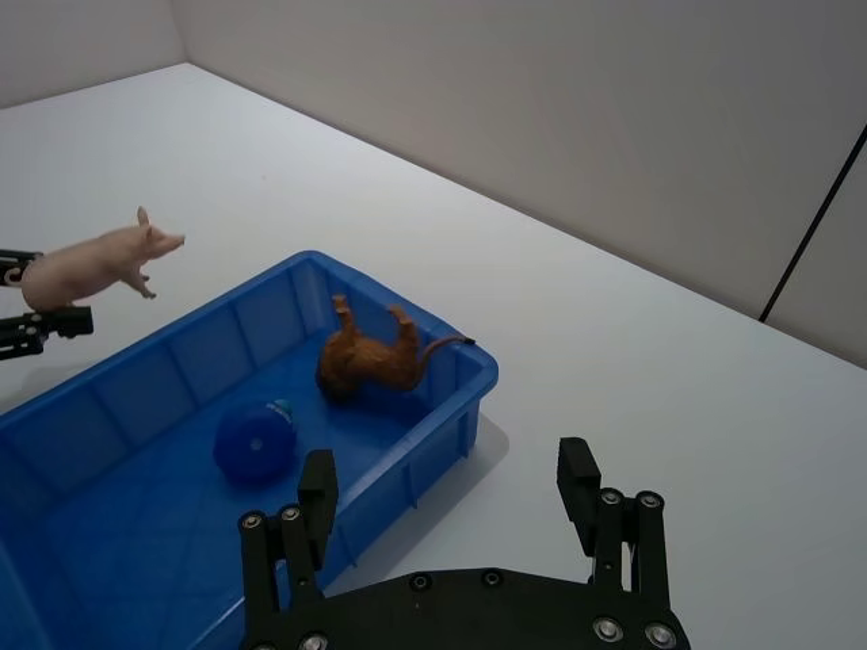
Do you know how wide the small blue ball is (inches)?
1.8 in or so.

